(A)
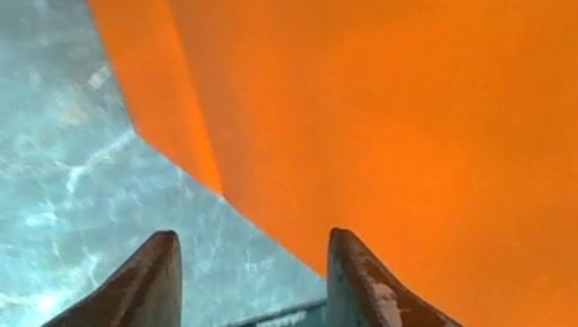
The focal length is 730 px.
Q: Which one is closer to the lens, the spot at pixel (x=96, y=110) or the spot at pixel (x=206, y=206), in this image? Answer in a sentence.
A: The spot at pixel (x=96, y=110) is nearer the lens.
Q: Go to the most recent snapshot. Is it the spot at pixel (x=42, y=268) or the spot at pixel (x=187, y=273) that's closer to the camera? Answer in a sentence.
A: The nearer one is the spot at pixel (x=42, y=268).
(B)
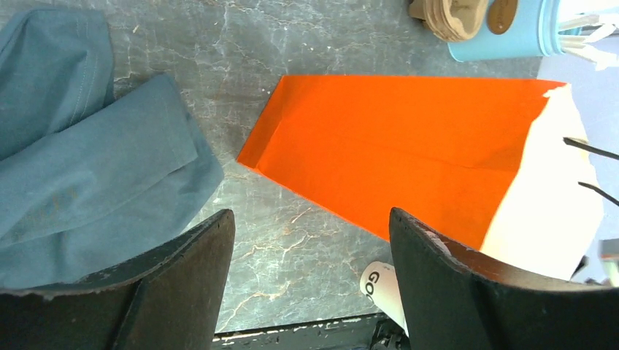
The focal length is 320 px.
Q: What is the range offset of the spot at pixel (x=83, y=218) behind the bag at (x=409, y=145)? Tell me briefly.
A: About 0.043 metres.
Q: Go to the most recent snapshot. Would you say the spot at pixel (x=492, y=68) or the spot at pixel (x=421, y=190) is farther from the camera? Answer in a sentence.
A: It's the spot at pixel (x=492, y=68).
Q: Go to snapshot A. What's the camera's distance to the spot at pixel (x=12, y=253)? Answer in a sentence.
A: The depth is 0.296 metres.
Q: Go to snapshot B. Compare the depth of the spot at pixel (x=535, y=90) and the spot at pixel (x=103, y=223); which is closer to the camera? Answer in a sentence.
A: The spot at pixel (x=535, y=90) is closer.
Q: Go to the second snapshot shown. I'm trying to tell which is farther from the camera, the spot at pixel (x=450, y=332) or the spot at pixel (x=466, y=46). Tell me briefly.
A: Looks like the spot at pixel (x=466, y=46).
